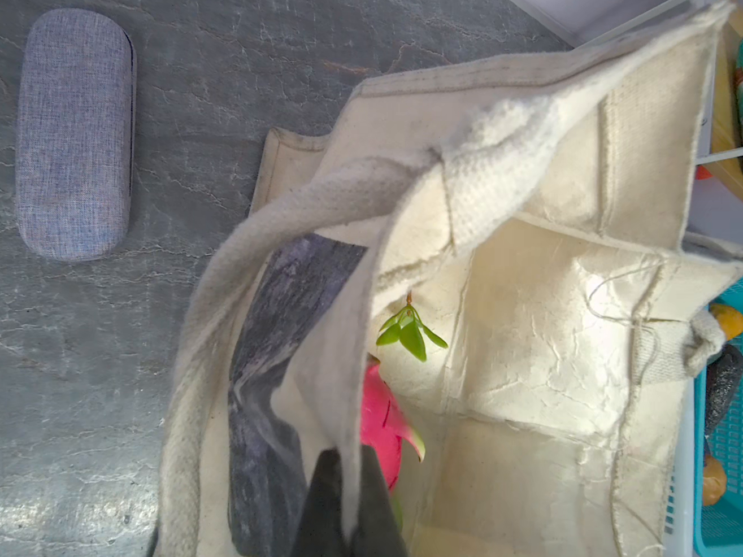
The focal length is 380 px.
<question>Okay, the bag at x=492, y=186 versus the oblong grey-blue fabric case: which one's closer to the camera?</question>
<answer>the bag</answer>
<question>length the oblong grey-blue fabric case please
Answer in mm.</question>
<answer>about 158 mm</answer>
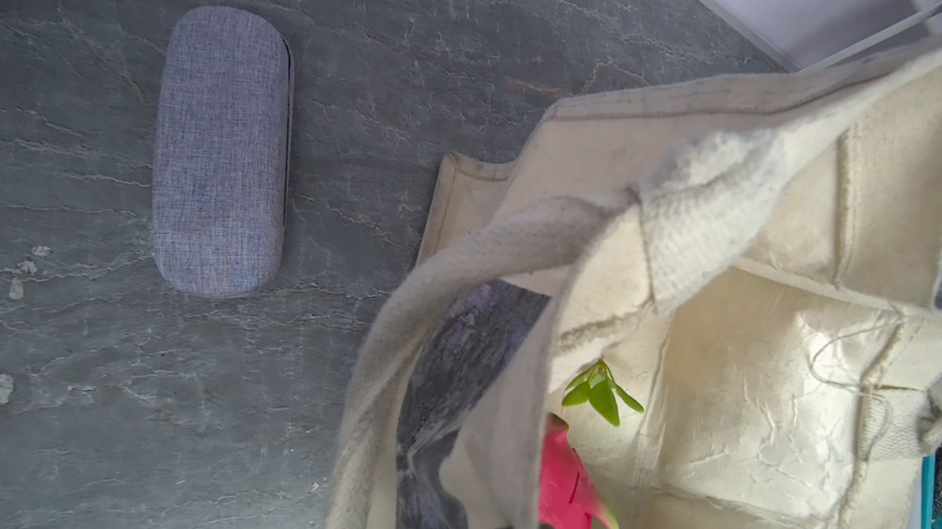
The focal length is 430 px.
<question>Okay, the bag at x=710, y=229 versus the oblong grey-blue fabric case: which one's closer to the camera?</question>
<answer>the bag</answer>
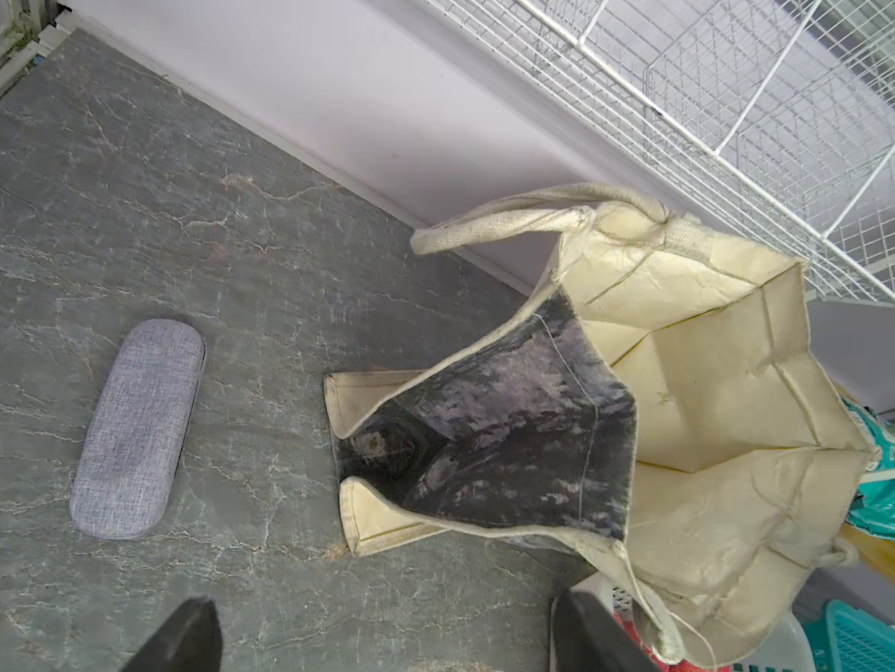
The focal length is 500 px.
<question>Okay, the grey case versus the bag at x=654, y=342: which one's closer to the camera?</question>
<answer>the grey case</answer>
